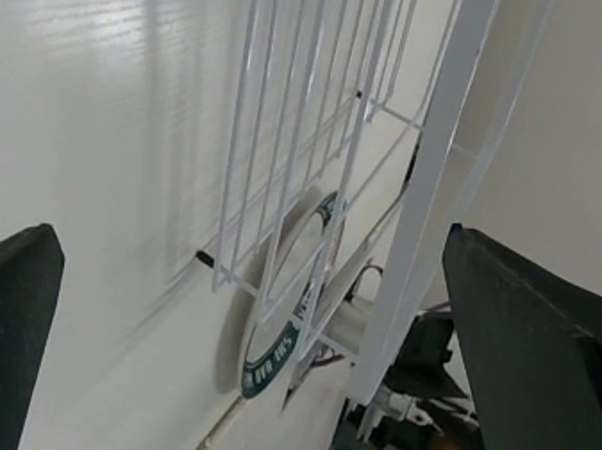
Query: Along the viewing direction, how far away is the spot at (77,234)?
Result: I'd say 0.269 m.
Query: What distance separates the blue rimmed plate from the camera?
Result: 0.611 m, roughly.
